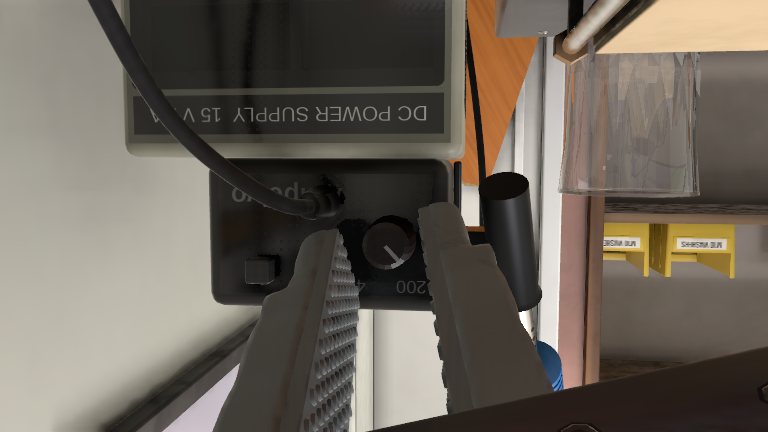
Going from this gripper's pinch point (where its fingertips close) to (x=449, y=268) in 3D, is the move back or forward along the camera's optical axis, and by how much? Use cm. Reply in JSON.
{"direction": "back", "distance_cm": 5.0}

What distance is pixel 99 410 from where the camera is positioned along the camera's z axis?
279mm

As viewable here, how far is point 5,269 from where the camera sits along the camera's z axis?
22.1cm

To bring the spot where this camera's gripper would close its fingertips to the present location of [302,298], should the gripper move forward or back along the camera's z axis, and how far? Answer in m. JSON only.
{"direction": "back", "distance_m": 0.045}

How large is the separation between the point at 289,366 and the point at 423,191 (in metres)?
0.096

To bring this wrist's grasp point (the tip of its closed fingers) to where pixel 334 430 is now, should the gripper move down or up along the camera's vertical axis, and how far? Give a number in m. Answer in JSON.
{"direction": "down", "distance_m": 0.028}

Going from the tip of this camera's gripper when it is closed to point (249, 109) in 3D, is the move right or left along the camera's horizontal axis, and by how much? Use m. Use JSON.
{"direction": "left", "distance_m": 0.039}

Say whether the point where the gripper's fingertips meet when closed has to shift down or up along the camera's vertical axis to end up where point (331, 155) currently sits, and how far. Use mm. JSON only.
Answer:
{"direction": "up", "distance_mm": 28}

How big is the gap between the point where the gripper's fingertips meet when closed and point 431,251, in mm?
38

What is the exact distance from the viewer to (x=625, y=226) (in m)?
1.434

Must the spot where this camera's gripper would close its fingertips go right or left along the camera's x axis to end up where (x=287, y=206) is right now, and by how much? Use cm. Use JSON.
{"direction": "left", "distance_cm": 2.6}

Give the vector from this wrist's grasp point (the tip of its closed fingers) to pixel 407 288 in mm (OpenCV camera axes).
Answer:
(6, 12, 17)

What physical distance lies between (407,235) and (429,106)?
0.131ft

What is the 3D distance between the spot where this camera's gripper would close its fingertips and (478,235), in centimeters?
3.3

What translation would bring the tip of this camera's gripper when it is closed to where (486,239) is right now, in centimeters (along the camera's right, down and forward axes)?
(3.1, -0.4, 1.5)

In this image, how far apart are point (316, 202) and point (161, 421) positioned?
0.188 meters

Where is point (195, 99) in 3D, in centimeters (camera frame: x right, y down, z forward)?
(-5.3, -3.3, 17.8)

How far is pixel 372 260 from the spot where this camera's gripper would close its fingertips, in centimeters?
0.5

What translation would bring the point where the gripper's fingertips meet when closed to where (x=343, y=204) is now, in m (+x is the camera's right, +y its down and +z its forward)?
(-0.014, -0.015, 0.017)

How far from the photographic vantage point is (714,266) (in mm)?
1523
